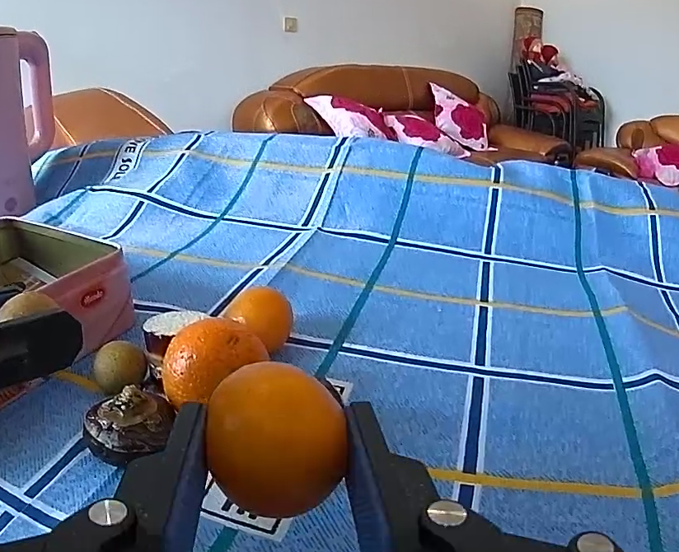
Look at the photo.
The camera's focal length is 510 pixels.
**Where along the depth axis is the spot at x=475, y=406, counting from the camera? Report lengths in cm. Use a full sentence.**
The camera sees the spot at x=475, y=406 at a depth of 22.7 centimetres.

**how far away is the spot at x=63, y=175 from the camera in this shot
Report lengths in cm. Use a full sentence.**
The spot at x=63, y=175 lies at roughly 53.1 centimetres from the camera.

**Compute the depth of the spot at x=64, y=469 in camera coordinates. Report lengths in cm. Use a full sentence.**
Seen from the camera, the spot at x=64, y=469 lies at a depth of 17.2 centimetres.

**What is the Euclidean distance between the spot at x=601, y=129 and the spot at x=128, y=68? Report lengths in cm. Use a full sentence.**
A straight line from the spot at x=601, y=129 to the spot at x=128, y=68 would be 353.0 centimetres long.

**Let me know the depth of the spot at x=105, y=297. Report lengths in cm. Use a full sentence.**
The depth of the spot at x=105, y=297 is 25.5 centimetres.

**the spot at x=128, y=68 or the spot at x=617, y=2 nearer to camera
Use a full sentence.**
The spot at x=128, y=68 and the spot at x=617, y=2 differ in depth, and the closer of them is the spot at x=128, y=68.

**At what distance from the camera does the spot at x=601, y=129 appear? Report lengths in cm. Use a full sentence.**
The distance between the lens and the spot at x=601, y=129 is 366.8 centimetres.

